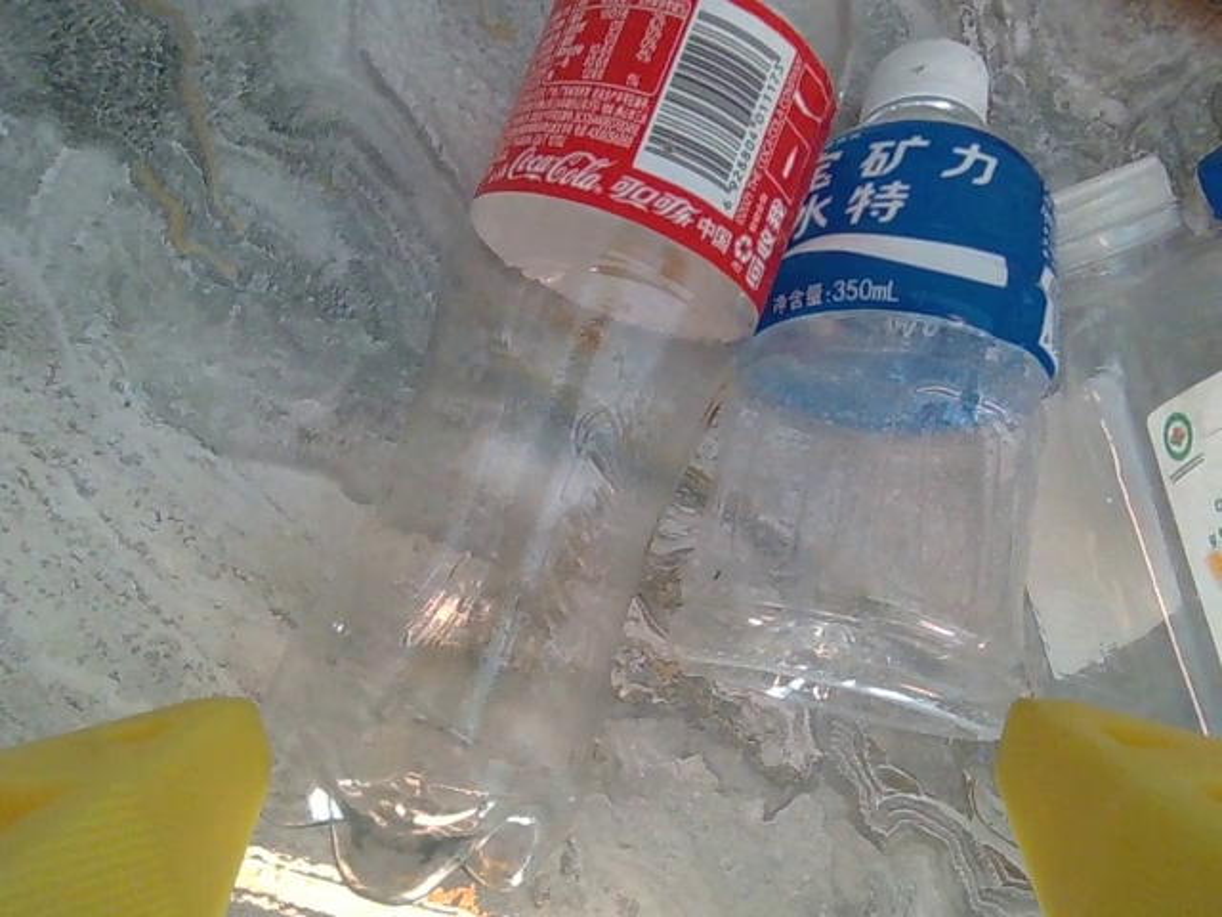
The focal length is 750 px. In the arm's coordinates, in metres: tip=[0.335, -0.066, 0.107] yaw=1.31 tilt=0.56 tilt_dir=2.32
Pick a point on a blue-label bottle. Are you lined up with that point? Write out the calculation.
Blue-label bottle: at (898, 383)
Where the gripper would land: (510, 614)
Gap right in the image ≈ 0.062 m
Gap up in the image ≈ 0.050 m
Image right, in the arm's axes = (cos(yaw), sin(yaw)) = (cos(1.31), sin(1.31)) = (0.258, 0.966)
Image up, in the arm's axes = (-sin(yaw), cos(yaw)) = (-0.966, 0.258)
Move = gap right × image right + gap up × image up = 0.062 × (0.258, 0.966) + 0.050 × (-0.966, 0.258) = (-0.032, 0.073) m
New position = tip + move = (0.335, -0.066) + (-0.032, 0.073) = (0.303, 0.007) m
Distance to move = √((-0.032)² + 0.073²) = 0.080 m
Lined up (within 0.02 m)? 0.080 ≥ 0.02, so no
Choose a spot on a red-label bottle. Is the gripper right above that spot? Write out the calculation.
Red-label bottle: at (573, 383)
Where the gripper would land: (510, 614)
Gap right in the image ≈ 0.015 m
Gap up in the image ≈ 0.056 m
Image right, in the arm's axes = (cos(yaw), sin(yaw)) = (cos(1.31), sin(1.31)) = (0.258, 0.966)
Image up, in the arm's axes = (-sin(yaw), cos(yaw)) = (-0.966, 0.258)
Move = gap right × image right + gap up × image up = 0.015 × (0.258, 0.966) + 0.056 × (-0.966, 0.258) = (-0.050, 0.029) m
New position = tip + move = (0.335, -0.066) + (-0.050, 0.029) = (0.285, -0.037) m
Distance to move = √((-0.050)² + 0.029²) = 0.058 m
Lined up (within 0.02 m)? 0.058 ≥ 0.02, so no
